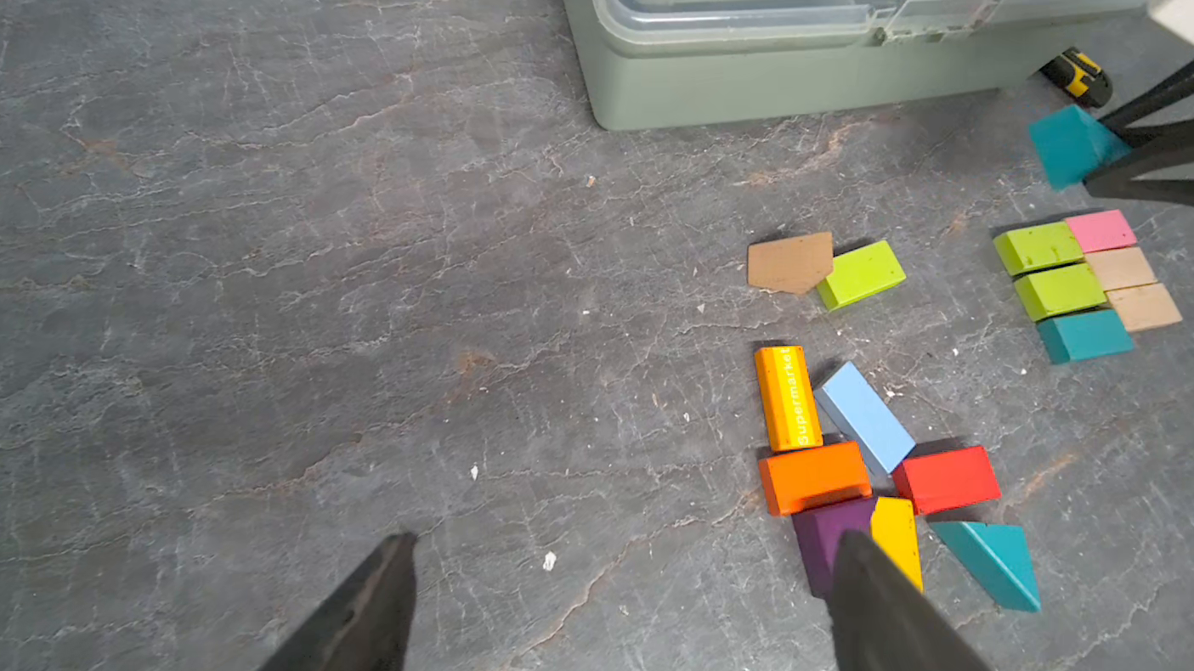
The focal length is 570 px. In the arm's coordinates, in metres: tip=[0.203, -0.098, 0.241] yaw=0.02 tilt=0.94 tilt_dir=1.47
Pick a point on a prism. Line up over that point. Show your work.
Prism: pixel (1074, 144)
Going straight down, the gripper lands at: (547, 565)
Gap right in the image: about 0.286 m
Gap up in the image: about 0.204 m
Image right, in the arm's axes = (cos(yaw), sin(yaw)) = (cos(0.02), sin(0.02)) = (1.000, 0.020)
Image up, in the arm's axes = (-sin(yaw), cos(yaw)) = (-0.020, 1.000)
Move = gap right * image right + gap up * image up = 0.286 * (1.000, 0.020) + 0.204 * (-0.020, 1.000) = (0.282, 0.210) m
New position = tip + move = (0.203, -0.098) + (0.282, 0.210) = (0.485, 0.112) m
Distance to move = sqrt(0.282^2 + 0.210^2) = 0.352 m
Lined up before moving (within 0.02 m)? 0.352 >= 0.02, so no
